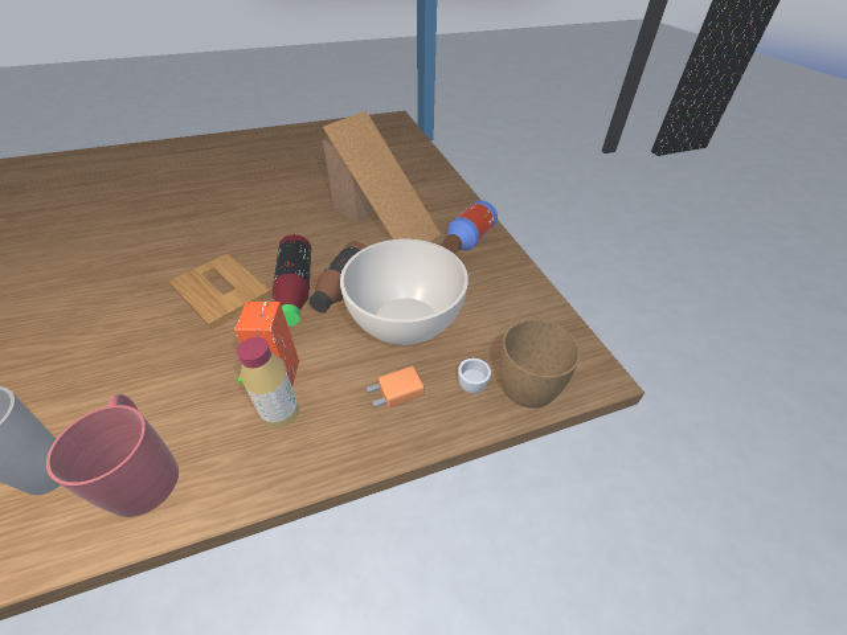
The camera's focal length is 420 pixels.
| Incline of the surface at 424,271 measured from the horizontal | 65° |
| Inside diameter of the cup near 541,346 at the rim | 3.2 in |
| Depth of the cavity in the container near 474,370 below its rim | 0.7 in |
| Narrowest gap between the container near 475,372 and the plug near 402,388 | 1.8 in |
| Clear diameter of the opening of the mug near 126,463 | 2.9 in |
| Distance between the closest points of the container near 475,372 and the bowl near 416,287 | 1.9 in |
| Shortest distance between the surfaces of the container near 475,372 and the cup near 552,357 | 0.4 in |
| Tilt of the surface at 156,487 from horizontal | 85° |
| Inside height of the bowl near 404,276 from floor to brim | 3.2 in |
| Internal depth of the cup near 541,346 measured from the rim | 2.9 in |
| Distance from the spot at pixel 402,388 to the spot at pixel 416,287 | 7.3 in |
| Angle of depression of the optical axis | 46° |
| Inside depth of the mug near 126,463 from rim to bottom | 3.3 in |
